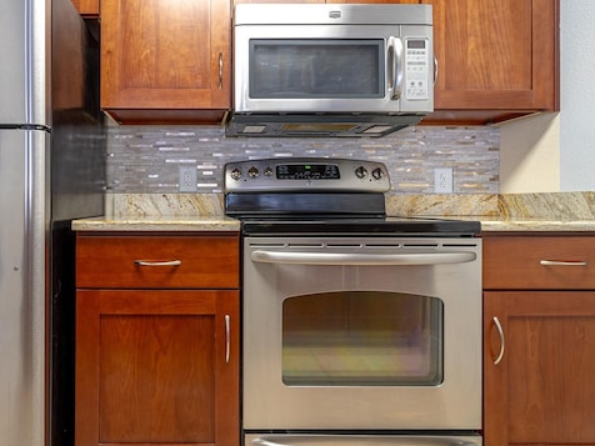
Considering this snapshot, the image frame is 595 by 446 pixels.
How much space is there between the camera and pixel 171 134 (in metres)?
2.14

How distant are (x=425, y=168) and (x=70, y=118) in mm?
1454

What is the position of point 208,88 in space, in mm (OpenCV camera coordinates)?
(-326, -491, 1835)

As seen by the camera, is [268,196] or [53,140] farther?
[268,196]

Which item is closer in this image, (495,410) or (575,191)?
(495,410)

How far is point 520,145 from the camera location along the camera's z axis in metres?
2.18

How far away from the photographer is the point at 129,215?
2104 millimetres

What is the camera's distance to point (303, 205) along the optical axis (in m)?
2.08

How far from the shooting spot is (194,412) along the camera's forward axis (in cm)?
156

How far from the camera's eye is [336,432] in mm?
1579

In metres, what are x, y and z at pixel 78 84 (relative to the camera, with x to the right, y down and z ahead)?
(-0.75, -0.47, 1.69)

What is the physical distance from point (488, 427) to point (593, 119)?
43.4 inches

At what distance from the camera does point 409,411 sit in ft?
5.22

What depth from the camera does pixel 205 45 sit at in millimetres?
1828

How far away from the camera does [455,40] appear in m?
1.93

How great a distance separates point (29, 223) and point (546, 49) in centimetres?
188

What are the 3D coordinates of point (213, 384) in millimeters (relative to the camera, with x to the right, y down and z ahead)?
(-258, 491, 1558)

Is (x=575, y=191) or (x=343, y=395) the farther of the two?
(x=575, y=191)

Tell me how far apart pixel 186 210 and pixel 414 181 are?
99 cm

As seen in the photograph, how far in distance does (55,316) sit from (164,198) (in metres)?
0.77

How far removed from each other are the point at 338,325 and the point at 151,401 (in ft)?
2.01
